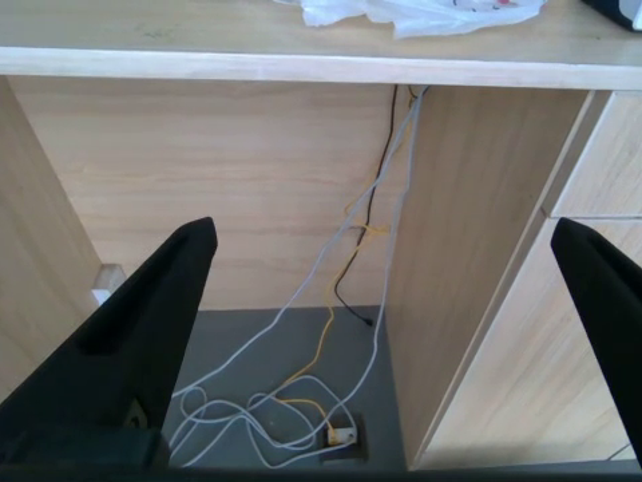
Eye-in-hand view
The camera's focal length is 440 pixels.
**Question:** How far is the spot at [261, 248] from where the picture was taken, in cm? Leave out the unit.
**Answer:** 114.4

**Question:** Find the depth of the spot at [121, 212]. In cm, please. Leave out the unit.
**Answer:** 105.6

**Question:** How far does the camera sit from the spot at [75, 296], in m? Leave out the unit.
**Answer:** 1.041

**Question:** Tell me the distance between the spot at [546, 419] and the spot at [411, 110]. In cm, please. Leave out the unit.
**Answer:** 60.5

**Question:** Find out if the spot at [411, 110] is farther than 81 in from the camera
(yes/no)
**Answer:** No.

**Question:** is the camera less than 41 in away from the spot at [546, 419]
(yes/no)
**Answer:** Yes.

